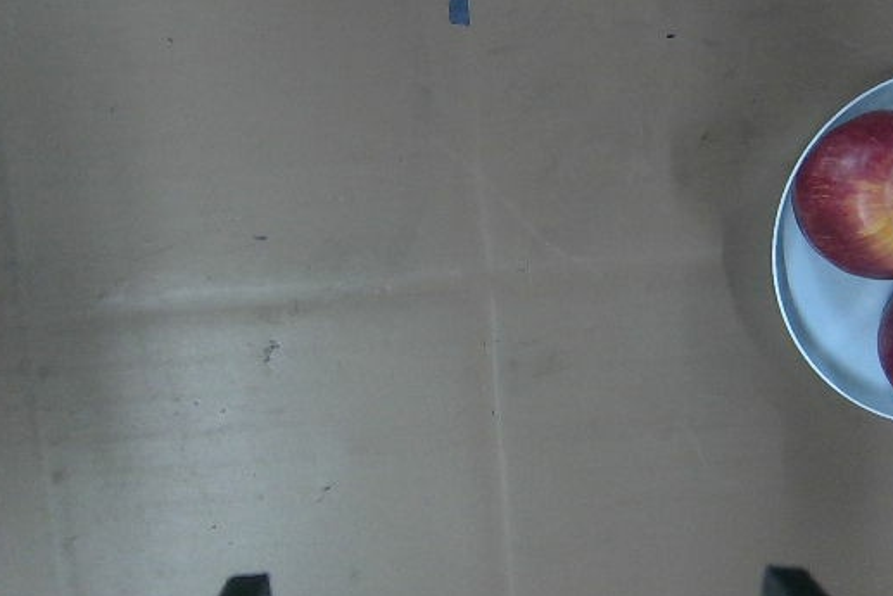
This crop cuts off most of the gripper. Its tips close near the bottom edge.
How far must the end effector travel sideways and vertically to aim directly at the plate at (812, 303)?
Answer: 17.4 centimetres right and 2.8 centimetres up
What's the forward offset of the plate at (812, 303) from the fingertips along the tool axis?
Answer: about 26.1 centimetres
